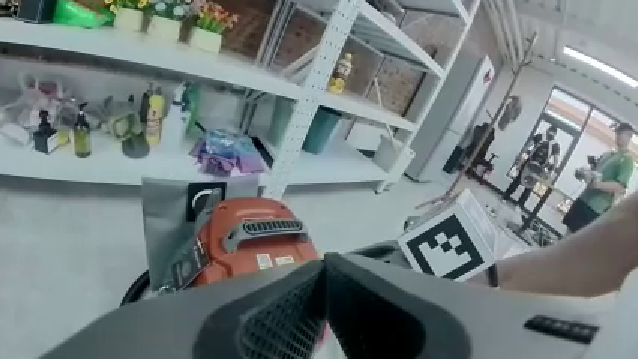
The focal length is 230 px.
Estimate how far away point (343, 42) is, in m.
0.870
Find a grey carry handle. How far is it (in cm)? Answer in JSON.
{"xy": [246, 230], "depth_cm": 32.2}
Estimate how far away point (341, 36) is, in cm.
84.9
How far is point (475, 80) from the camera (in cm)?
195.2
